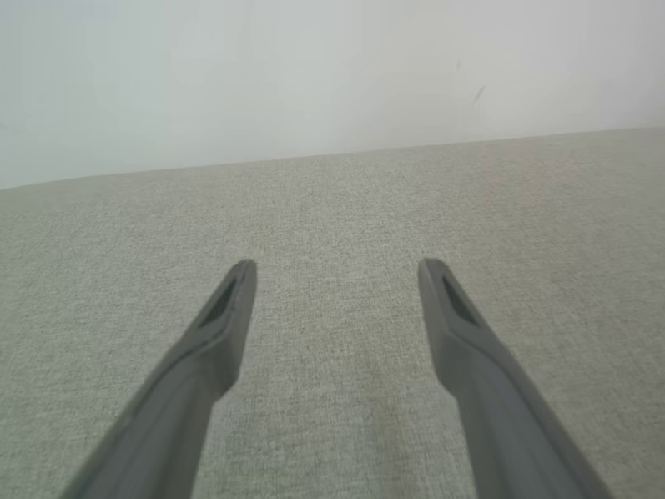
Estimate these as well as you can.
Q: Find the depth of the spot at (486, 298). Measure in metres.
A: 0.205 m
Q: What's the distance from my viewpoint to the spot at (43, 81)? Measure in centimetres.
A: 46.0 cm
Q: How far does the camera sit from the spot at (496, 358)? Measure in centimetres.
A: 7.7 cm
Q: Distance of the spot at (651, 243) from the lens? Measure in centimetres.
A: 23.5 cm
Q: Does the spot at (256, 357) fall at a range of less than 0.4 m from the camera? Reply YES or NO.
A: YES
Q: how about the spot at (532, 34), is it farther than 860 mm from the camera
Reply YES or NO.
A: NO
